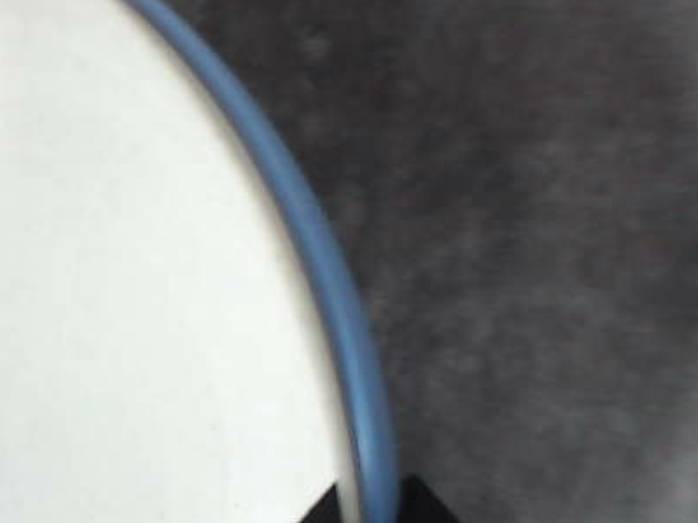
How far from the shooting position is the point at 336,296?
12.0cm

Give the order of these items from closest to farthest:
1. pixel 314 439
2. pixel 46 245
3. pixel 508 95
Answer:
pixel 314 439 → pixel 46 245 → pixel 508 95

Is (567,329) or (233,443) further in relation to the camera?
(567,329)

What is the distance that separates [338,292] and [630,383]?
0.084 meters

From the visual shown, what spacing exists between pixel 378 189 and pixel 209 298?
0.068 metres

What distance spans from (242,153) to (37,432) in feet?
0.280

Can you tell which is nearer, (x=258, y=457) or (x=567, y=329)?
(x=258, y=457)

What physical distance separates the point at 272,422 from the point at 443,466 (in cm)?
6.4

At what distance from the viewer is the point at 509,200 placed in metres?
0.186

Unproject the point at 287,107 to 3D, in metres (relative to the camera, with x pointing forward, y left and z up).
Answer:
(0.218, 0.017, 0.042)

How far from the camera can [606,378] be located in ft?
0.568

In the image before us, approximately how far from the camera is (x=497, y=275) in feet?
0.612

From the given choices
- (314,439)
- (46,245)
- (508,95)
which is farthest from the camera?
(508,95)

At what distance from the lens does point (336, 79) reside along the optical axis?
211 mm

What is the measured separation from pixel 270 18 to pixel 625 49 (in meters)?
0.097

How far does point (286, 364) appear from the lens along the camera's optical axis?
14.2cm

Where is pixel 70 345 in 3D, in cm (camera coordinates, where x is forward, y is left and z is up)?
(16.7, 5.8, -1.8)

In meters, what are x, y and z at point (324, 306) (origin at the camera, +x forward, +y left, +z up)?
(0.120, 0.004, -0.007)

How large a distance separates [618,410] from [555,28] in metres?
0.087

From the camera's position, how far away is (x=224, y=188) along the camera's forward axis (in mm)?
144

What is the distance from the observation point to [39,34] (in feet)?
0.500

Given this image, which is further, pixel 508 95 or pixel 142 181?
pixel 508 95

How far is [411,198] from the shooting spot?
198mm
